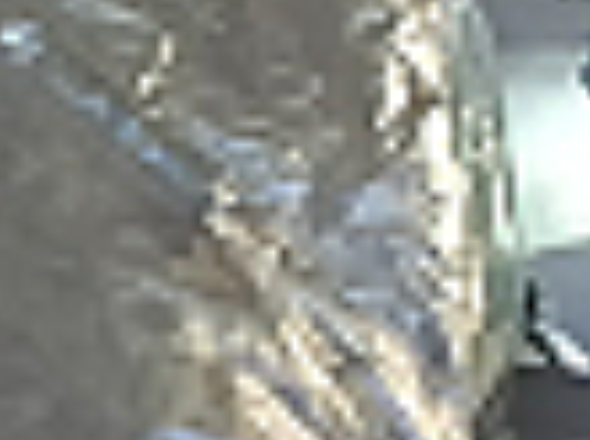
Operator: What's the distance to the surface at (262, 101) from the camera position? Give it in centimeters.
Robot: 14.6cm
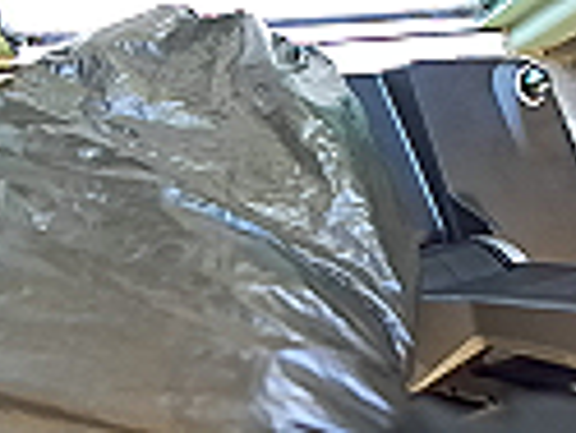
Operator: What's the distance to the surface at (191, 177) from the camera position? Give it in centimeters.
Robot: 15.6cm
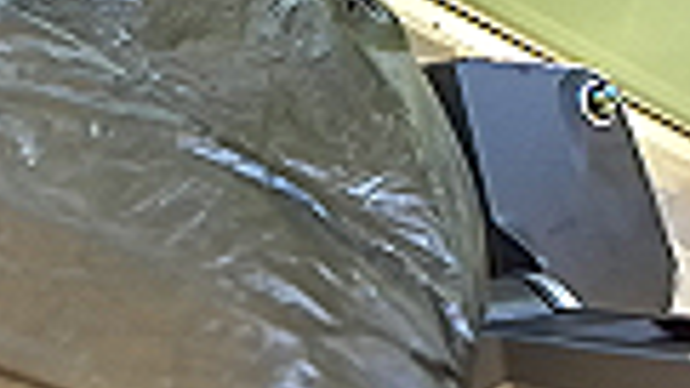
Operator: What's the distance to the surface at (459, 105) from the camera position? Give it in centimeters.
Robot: 58.4cm
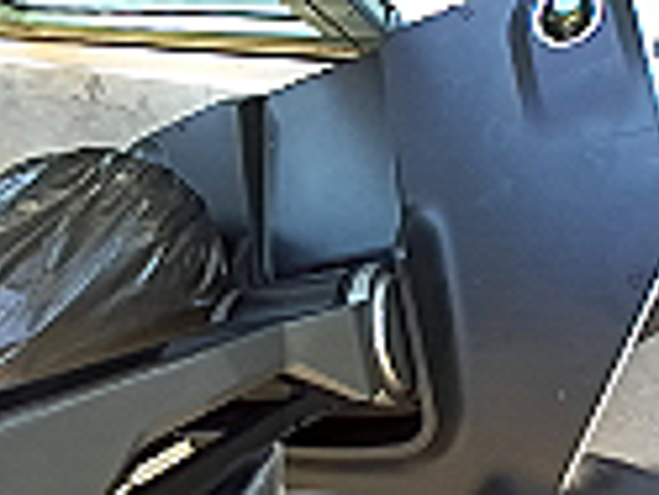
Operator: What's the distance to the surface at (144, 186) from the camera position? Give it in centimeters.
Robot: 42.5cm
